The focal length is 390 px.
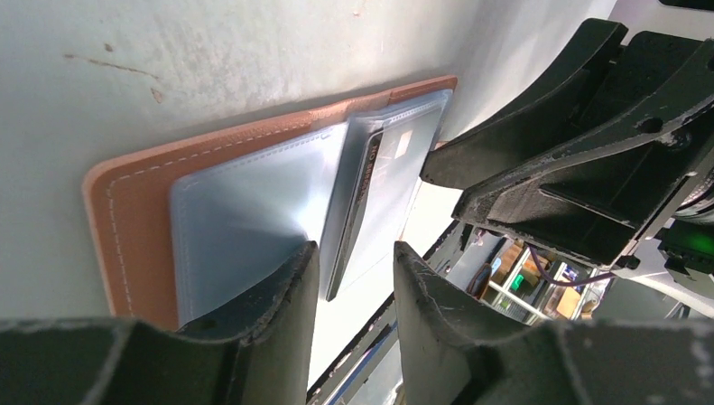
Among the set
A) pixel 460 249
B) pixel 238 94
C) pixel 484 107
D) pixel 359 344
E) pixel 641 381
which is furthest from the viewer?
pixel 460 249

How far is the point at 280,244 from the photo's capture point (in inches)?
5.23

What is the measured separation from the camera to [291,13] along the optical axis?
91 millimetres

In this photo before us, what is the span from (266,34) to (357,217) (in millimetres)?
86

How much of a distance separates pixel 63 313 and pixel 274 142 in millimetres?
62

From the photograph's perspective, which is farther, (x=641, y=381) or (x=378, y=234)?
(x=378, y=234)

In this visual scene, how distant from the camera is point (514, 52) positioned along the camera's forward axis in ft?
0.82

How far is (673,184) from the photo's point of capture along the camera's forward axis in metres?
0.16

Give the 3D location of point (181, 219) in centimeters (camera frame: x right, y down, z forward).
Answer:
(-4.1, 0.4, 9.1)

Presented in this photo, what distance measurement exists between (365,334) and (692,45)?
27.0cm

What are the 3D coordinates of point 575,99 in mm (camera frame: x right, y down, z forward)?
(109, -51, 192)

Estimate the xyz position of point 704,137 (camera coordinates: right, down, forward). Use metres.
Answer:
(0.140, -0.026, 0.154)

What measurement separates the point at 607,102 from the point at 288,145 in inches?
6.62

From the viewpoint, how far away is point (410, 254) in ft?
0.40

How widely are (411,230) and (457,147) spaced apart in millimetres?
95

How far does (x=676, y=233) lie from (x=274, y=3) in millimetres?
293

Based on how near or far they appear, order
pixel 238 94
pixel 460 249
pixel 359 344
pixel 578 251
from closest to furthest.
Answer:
pixel 238 94 → pixel 578 251 → pixel 359 344 → pixel 460 249

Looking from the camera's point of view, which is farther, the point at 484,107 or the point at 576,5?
the point at 576,5

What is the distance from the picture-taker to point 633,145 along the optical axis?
153mm

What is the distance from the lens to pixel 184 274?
10.2 cm

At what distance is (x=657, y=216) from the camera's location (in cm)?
17.3

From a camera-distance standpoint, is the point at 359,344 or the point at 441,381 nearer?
the point at 441,381

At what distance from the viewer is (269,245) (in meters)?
0.13
